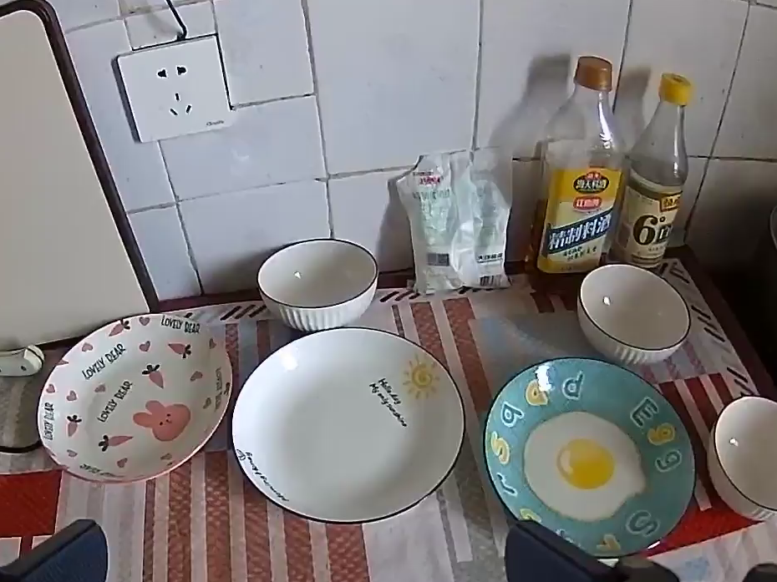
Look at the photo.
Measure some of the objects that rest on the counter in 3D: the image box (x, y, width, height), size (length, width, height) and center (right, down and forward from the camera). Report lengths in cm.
- white plate: [232, 327, 233, 196]; [19.5, 19.1, 2.6]; [-3.3, 11.8, 54.6] cm
- white ribbed bowl: [577, 264, 114, 102]; [12.5, 12.0, 6.0]; [25.1, 3.1, 60.9] cm
- pink bear plate: [38, 314, 195, 169]; [19.2, 17.5, 2.3]; [-24.8, 9.9, 56.8] cm
- white ribbed bowl: [257, 239, 121, 92]; [12.0, 11.6, 6.6]; [-7.4, 0.6, 63.1] cm

